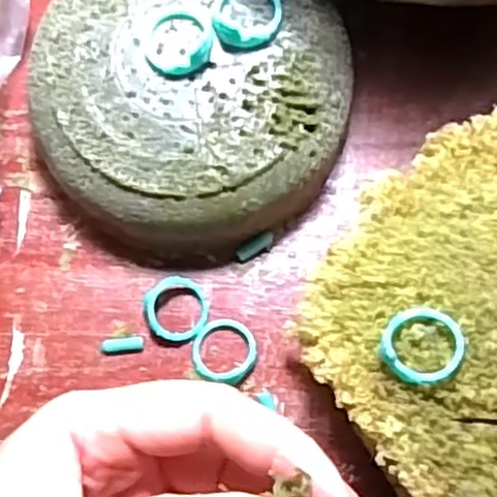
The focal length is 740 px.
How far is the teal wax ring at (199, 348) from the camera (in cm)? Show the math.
Endpoints: (224, 318), (224, 384)
Physical size ≈ 2.2 cm
Size in the image = 384 − 318 = 66 px
Distance from the camera = focal length × physical size ÷ size in the image = 740 × 2.2 ÷ 66 = 24.7 cm
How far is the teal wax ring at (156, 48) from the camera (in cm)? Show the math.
Endpoints: (178, 11), (178, 79)
Physical size ≈ 2.1 cm
Size in the image = 79 − 11 = 68 px
Distance from the camera = focal length × physical size ÷ size in the image = 740 × 2.1 ÷ 68 = 22.9 cm
